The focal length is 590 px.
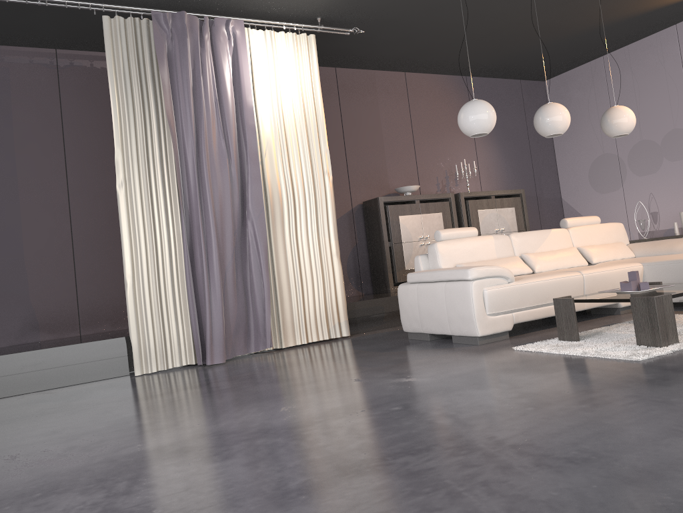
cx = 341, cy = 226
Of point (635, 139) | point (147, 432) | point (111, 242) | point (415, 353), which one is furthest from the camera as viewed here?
point (635, 139)

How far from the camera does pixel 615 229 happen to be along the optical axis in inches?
228

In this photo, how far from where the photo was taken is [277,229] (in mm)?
5176

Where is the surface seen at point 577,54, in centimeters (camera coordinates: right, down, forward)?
(303, -222, 760)

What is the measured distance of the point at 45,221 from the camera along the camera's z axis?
17.6 ft

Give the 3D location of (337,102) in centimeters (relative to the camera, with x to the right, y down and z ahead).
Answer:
(-5, -147, 697)

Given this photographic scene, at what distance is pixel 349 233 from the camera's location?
6847 millimetres

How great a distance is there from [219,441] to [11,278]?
12.3 ft

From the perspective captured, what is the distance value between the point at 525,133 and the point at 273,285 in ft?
16.1

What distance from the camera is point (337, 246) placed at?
5.45 metres

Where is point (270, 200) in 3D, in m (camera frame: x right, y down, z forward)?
(-0.62, -0.23, 5.16)

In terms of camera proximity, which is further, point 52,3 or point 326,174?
point 326,174

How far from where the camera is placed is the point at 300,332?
5169mm

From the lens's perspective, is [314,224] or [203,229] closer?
[203,229]

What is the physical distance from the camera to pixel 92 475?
2.11 metres

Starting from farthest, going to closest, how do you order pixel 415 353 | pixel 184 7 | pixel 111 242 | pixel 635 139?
pixel 635 139 > pixel 111 242 > pixel 184 7 > pixel 415 353

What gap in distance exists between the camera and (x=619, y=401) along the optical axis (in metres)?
2.27

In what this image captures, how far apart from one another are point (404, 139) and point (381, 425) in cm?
541

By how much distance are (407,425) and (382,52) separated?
5.21m

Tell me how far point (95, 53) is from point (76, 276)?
85.1 inches

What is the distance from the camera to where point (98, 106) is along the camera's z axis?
5708 millimetres

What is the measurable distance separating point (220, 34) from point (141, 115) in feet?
3.17
